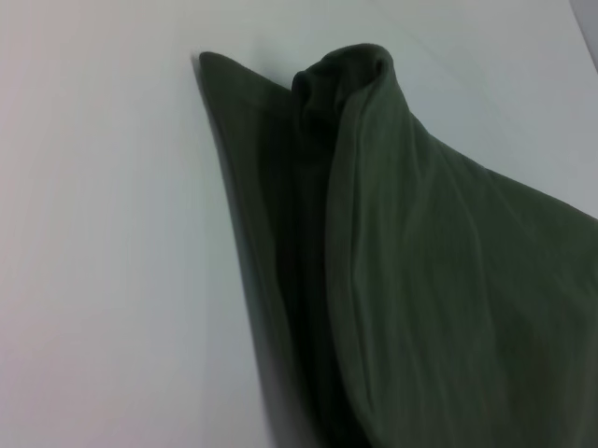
Operator: Which is nearer to us in this shot, the shirt at pixel (420,299) or the spot at pixel (497,19)?
Robot: The shirt at pixel (420,299).
Operator: What's the z-distance of the spot at pixel (340,33) from the camera?
Robot: 34.4 centimetres.
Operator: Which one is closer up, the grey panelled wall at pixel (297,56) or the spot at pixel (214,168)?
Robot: There isn't a grey panelled wall in this view.
